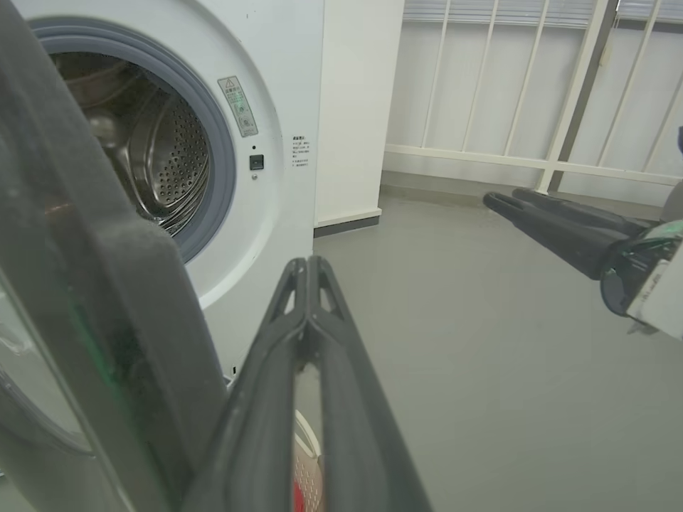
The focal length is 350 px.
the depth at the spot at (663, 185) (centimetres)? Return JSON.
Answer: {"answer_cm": 172.2}
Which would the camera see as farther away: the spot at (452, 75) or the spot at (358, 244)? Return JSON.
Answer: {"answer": "spot at (452, 75)"}
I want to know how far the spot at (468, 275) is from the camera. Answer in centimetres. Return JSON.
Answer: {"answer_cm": 119.7}
